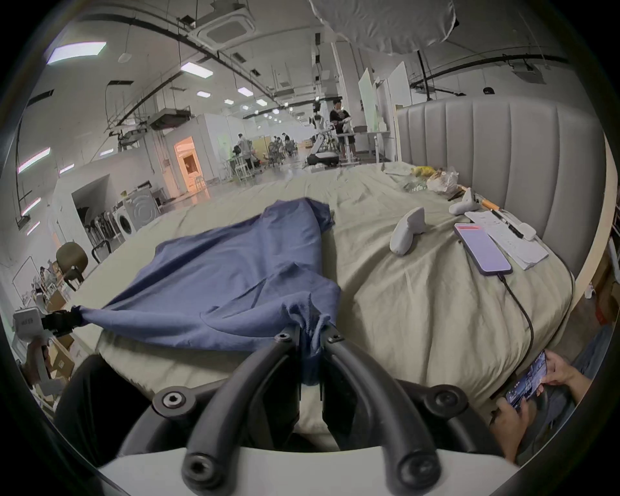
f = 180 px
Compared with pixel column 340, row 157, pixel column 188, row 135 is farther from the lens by 1.3 m.
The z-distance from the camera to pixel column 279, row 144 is 6.0 m.
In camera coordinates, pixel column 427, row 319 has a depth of 0.2 m.
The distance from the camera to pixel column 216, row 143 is 5.9 m.
